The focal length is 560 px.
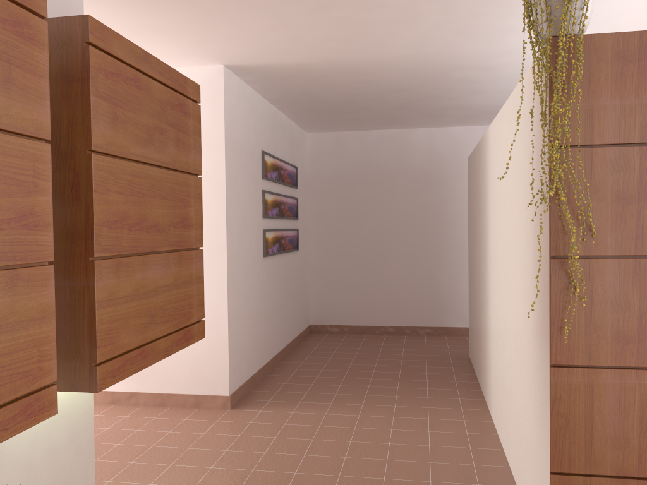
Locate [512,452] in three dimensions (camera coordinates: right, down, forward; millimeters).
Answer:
(999, 1109, 2957)

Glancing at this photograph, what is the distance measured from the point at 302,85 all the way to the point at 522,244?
8.68 feet

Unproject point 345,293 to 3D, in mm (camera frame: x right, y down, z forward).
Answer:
(271, 631, 6954)

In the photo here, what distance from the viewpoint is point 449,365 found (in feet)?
17.4

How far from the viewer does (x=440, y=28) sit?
132 inches

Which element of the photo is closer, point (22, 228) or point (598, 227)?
point (22, 228)

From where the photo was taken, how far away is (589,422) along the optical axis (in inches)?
80.4

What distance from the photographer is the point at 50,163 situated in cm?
157

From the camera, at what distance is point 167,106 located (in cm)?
230

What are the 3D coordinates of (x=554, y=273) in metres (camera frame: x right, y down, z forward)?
(0.84, 0.11, 2.05)

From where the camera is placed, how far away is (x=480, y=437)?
3478 millimetres

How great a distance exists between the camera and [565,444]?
206 cm

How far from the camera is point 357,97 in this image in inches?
201

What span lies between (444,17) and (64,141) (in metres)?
2.26

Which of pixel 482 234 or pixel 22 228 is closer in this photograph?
pixel 22 228

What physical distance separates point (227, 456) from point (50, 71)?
2.33 m

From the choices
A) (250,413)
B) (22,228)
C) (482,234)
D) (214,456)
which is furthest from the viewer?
(482,234)

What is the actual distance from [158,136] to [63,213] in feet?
1.87

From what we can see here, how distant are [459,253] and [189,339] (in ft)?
15.6

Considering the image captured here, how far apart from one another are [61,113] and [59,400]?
43.9 inches

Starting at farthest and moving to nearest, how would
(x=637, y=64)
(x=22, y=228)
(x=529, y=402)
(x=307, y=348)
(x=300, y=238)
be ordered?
1. (x=300, y=238)
2. (x=307, y=348)
3. (x=529, y=402)
4. (x=637, y=64)
5. (x=22, y=228)

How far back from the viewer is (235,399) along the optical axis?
4.19 m

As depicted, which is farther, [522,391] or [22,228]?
[522,391]
